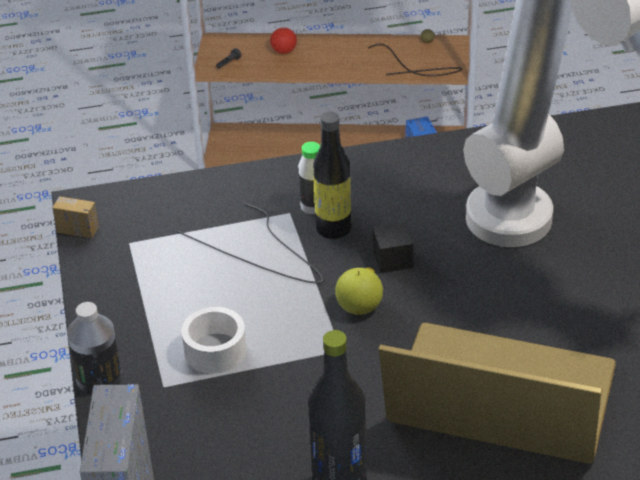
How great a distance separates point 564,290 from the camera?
7.790ft

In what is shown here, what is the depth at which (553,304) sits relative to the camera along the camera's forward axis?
235.1 centimetres

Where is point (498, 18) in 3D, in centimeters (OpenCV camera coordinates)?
(55.4, -68.8, 461.5)

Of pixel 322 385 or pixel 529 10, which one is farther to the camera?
pixel 529 10

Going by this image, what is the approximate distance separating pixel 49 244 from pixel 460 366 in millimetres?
2089

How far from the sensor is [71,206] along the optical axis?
248.4cm

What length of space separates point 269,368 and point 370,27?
2496 millimetres

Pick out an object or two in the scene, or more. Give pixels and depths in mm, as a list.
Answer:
- bottle [93,349]: 2174 mm

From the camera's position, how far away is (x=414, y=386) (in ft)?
6.805

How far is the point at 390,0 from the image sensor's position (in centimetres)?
471.2

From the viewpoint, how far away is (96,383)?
7.285ft

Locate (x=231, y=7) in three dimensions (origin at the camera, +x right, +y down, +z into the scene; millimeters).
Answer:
(-281, -737, 4711)

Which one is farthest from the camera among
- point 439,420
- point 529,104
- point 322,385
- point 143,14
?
point 143,14

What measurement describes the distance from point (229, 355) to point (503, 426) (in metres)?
0.433

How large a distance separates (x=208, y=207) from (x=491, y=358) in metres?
0.595

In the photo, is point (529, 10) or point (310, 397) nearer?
point (310, 397)

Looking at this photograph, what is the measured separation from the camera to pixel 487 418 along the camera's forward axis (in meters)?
2.086

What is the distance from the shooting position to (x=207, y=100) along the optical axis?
4177 millimetres
